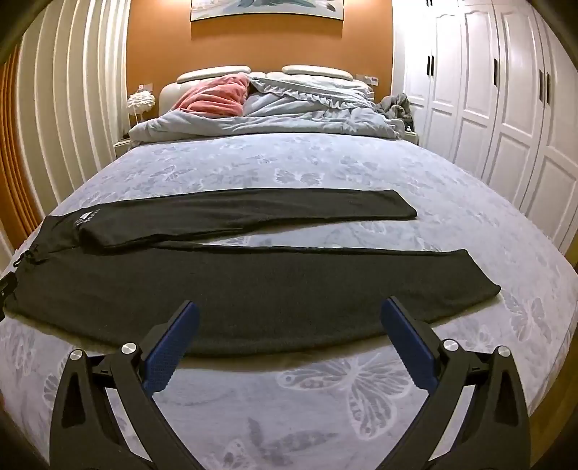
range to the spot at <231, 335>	20.0 centimeters
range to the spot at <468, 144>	116.5 centimeters
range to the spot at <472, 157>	116.3 centimeters
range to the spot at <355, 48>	152.2 centimeters
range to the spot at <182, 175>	57.3 centimeters
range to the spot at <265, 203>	41.2 centimeters
